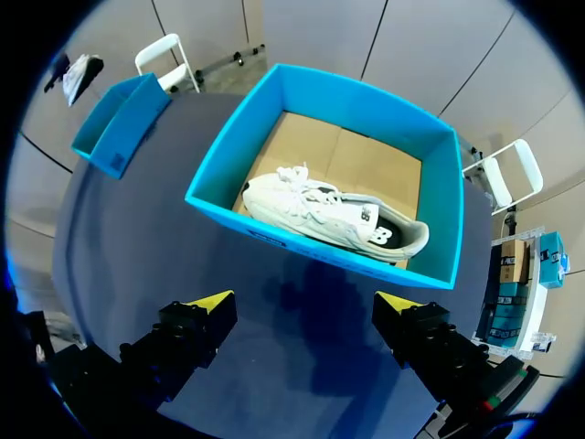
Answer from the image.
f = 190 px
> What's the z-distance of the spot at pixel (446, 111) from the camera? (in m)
The depth is 1.181m.
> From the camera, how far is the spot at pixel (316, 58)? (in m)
Approximately 1.132m.
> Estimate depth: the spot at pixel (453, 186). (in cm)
Depth: 25.0cm.
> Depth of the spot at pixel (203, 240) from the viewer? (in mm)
I'd say 331mm.
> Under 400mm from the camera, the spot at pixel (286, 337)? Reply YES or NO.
YES
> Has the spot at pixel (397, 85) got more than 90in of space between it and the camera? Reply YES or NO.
NO
